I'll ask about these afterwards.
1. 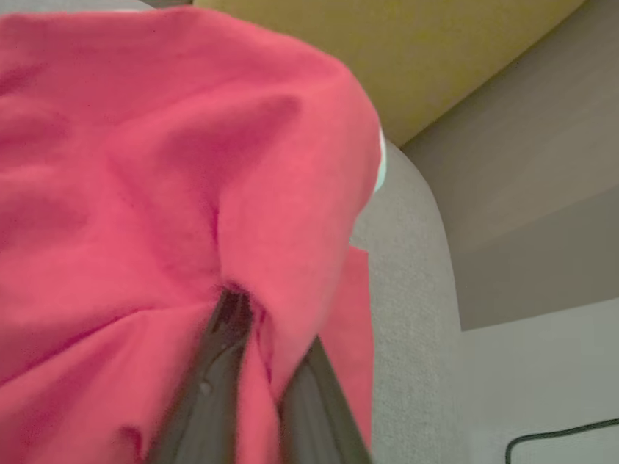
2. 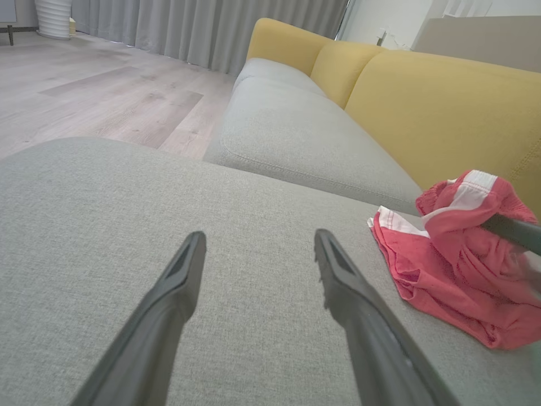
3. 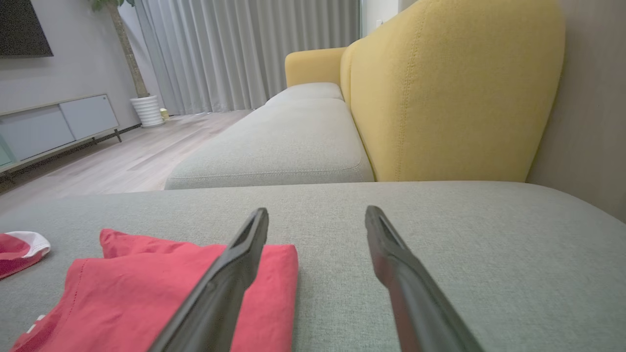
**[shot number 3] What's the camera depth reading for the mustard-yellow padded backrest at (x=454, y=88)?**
42 cm

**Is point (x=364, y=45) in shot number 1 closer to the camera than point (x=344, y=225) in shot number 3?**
Nope

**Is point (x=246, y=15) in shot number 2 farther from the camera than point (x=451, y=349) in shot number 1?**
Yep

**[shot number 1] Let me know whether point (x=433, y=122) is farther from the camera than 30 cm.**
Yep

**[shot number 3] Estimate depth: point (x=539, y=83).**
41 cm

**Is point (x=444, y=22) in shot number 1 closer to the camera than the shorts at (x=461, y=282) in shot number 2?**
Nope

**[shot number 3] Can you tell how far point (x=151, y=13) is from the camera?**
317 cm

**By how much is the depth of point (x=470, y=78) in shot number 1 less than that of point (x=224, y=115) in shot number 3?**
302 cm

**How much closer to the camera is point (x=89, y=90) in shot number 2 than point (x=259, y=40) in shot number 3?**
171 cm

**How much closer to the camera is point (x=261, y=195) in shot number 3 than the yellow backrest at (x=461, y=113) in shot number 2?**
35 cm

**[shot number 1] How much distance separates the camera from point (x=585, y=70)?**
35 cm

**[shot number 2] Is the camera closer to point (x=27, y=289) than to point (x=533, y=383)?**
Yep

